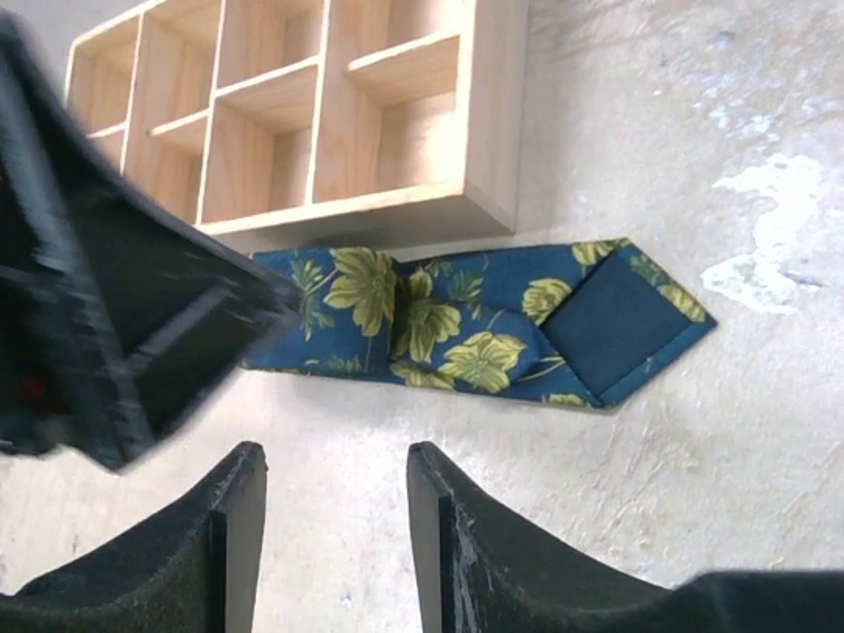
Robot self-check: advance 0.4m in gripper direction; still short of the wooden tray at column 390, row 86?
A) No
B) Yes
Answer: A)
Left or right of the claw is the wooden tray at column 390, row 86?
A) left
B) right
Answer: B)
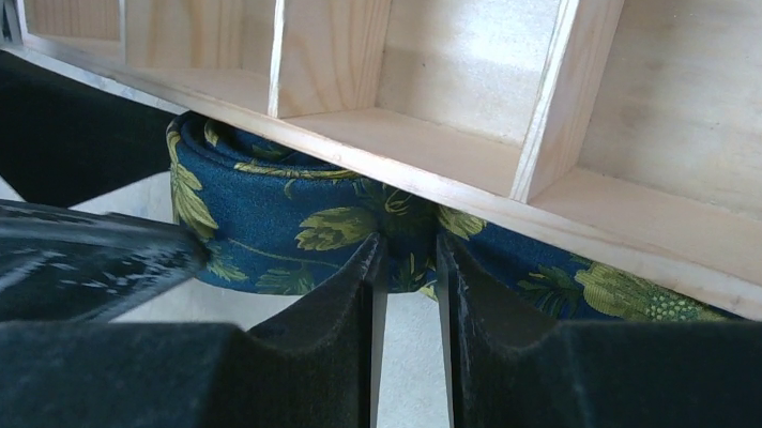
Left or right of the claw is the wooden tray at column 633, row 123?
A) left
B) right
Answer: B)
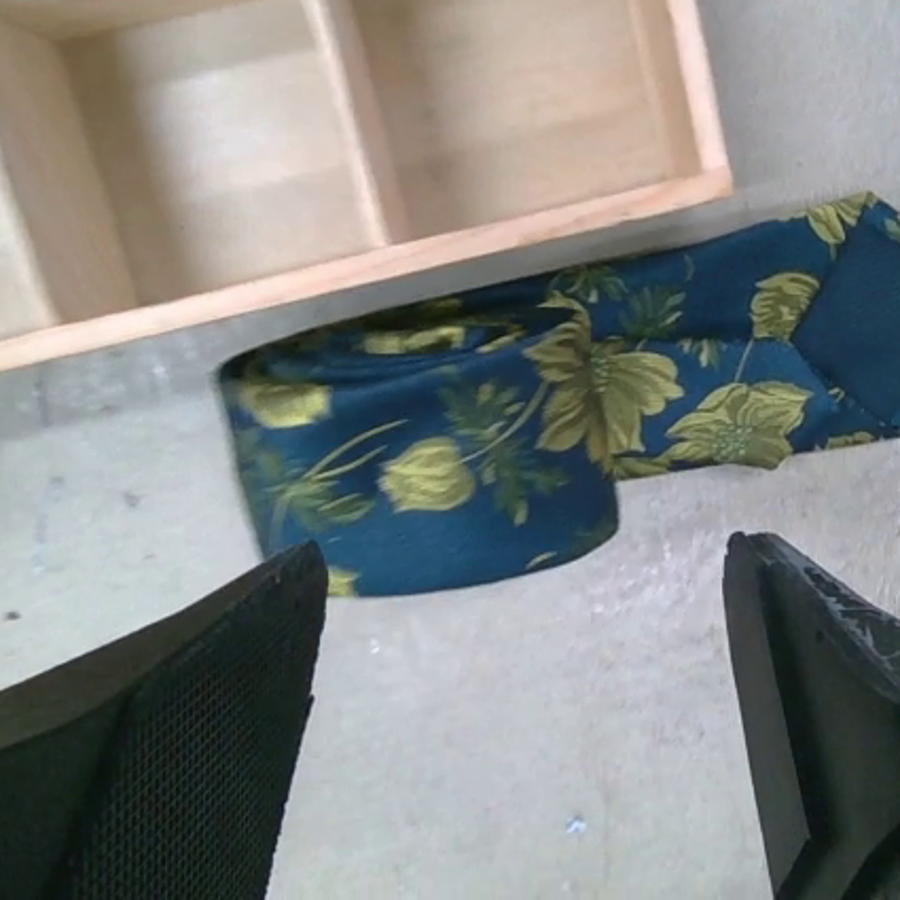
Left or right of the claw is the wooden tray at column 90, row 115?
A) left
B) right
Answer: A)
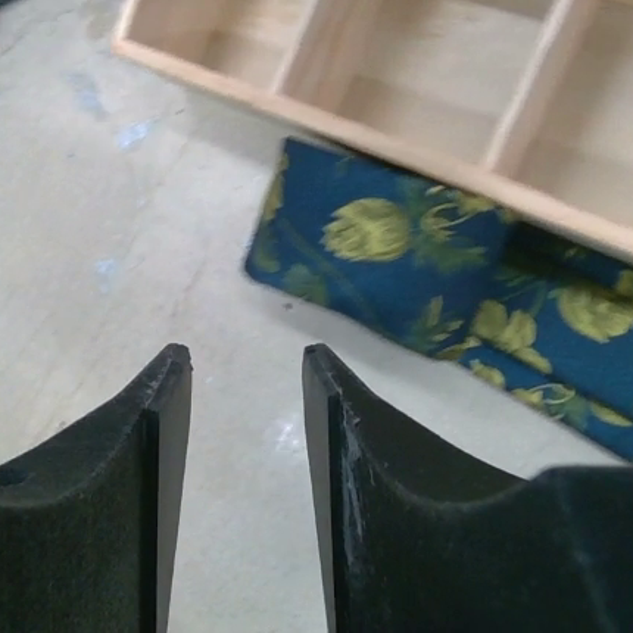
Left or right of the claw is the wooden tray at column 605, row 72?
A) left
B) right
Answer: B)
